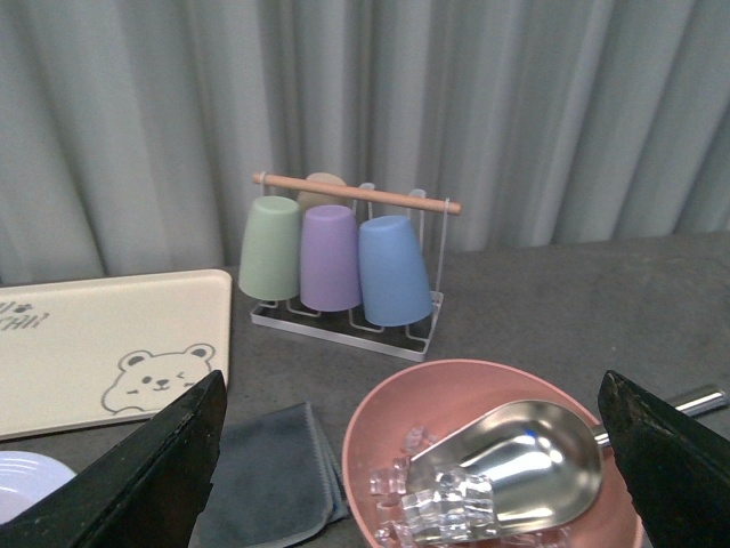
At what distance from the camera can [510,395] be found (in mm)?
394

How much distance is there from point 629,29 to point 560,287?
39.5 centimetres

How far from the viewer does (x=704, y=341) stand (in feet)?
1.946

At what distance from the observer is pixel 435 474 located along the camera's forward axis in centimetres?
35.7

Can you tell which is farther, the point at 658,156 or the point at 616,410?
the point at 658,156

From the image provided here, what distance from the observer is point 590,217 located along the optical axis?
2.704ft

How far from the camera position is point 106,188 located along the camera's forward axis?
620mm

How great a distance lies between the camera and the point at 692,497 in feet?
0.249

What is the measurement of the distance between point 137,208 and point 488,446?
0.555m

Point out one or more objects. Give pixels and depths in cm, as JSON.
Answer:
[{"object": "plate", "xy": [25, 475], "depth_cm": 37.1}, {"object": "pink bowl", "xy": [388, 424], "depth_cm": 38.5}]

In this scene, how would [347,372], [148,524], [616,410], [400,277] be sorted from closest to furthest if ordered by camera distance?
[148,524] → [616,410] → [400,277] → [347,372]

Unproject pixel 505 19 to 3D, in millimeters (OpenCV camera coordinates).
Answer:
(193, -356, 619)

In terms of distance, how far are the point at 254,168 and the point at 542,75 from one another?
0.464 m

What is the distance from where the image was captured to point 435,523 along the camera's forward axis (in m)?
0.329

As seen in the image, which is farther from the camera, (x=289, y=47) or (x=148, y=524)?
(x=289, y=47)

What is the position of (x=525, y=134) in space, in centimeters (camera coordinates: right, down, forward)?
(26.3, -23.9, 74.5)

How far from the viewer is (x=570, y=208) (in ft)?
2.722

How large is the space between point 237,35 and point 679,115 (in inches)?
27.92
